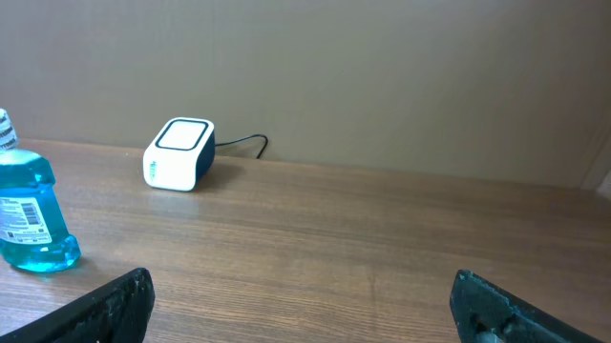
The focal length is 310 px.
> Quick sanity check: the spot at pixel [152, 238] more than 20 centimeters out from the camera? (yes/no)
yes
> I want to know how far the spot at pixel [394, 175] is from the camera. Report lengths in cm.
around 62.7 centimeters
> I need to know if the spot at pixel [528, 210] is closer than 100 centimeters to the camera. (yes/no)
yes
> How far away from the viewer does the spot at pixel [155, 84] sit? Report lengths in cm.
around 61.1 centimeters
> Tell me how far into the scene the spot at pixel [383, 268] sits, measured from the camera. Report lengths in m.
around 0.380 meters
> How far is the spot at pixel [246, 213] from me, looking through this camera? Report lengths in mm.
around 465 millimeters
